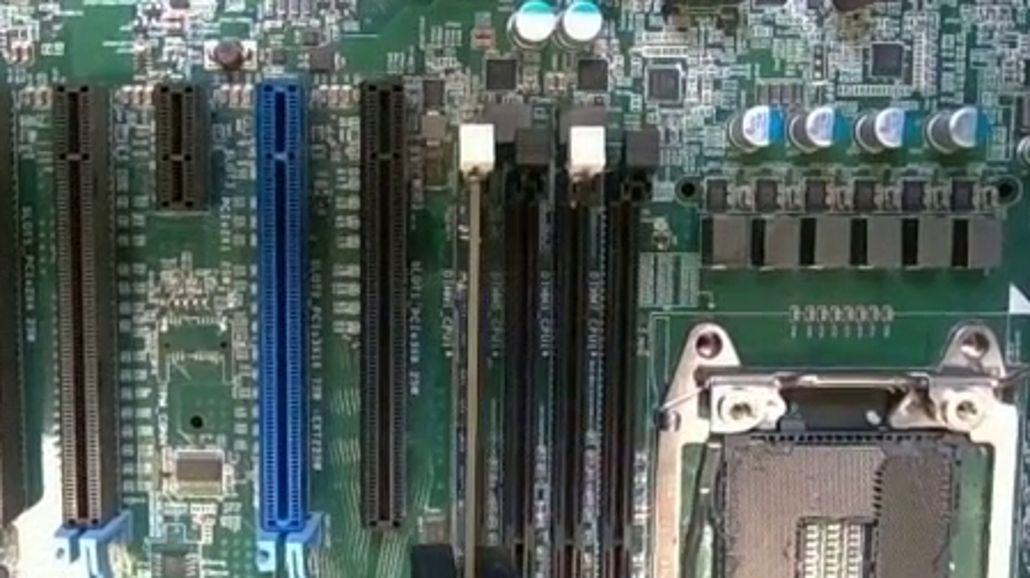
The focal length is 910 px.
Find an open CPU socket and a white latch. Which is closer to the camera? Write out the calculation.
Open CPU socket: at (833, 551), depth ≈ 19.1 cm
White latch: at (473, 150), depth ≈ 16.9 cm
Compare the depths: 16.9 < 19.1
Closer to the camera: white latch
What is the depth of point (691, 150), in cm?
18.6
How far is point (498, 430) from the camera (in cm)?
18.9
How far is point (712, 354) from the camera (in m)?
0.189
